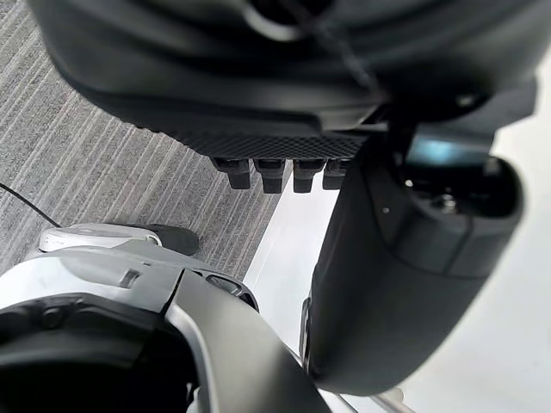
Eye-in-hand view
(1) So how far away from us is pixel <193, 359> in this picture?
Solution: 0.062 m
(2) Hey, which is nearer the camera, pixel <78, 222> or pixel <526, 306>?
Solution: pixel <526, 306>
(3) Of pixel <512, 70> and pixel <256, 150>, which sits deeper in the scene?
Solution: pixel <256, 150>
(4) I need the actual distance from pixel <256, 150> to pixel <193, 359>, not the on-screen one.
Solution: 0.059 m
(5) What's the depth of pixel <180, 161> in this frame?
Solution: 0.606 m
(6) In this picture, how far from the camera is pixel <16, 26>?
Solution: 0.483 m
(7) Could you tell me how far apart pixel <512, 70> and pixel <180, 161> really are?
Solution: 0.644 m
